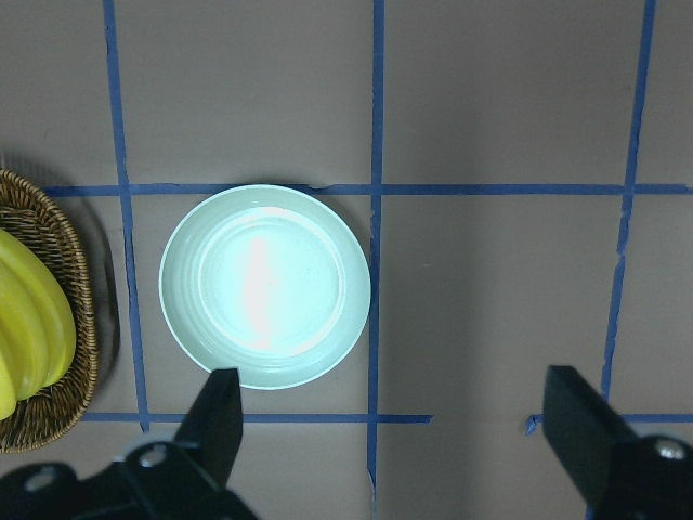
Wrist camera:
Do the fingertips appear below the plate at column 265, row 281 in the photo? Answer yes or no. Yes.
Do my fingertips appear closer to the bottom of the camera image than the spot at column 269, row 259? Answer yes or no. Yes.
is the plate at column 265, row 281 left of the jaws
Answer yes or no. yes
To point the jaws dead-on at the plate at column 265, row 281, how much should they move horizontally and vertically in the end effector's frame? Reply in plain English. Aligning the claw with the plate at column 265, row 281 in the tool frame takes 10.5 cm left and 5.1 cm down.
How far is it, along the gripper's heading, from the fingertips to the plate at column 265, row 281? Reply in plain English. Along the tool axis, the plate at column 265, row 281 sits beyond the tool tip by 32.3 cm.
